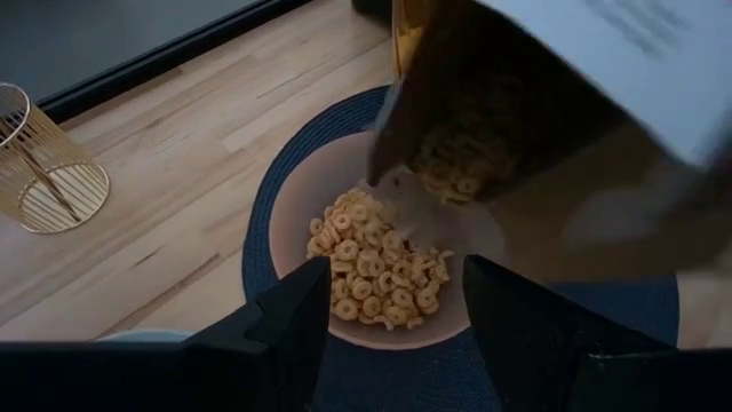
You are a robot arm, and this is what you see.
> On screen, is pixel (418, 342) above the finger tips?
no
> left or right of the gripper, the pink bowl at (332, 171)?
left
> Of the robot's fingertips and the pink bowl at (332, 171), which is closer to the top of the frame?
the pink bowl at (332, 171)
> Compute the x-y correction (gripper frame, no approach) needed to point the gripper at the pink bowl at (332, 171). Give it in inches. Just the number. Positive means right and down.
-1.6, 0.8
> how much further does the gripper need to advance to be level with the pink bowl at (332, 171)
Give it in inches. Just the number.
8.0
